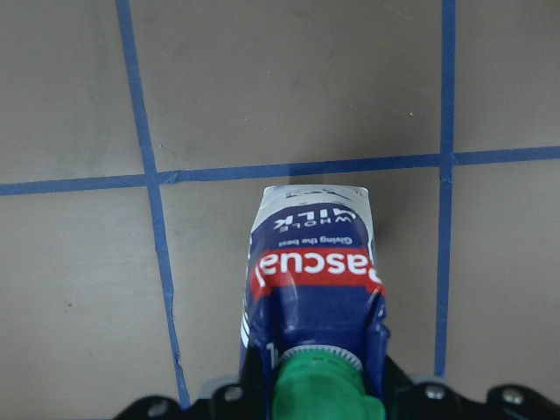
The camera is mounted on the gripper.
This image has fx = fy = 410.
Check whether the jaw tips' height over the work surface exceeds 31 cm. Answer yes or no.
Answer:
no
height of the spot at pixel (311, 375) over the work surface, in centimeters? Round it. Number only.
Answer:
21
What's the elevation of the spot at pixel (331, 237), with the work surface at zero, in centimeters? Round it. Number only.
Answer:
17
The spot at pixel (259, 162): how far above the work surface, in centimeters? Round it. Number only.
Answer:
0
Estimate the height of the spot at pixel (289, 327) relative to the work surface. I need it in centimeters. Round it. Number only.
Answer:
20
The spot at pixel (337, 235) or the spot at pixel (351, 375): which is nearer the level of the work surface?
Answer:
spot at pixel (337, 235)
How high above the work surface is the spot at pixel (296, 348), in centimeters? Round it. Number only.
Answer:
20
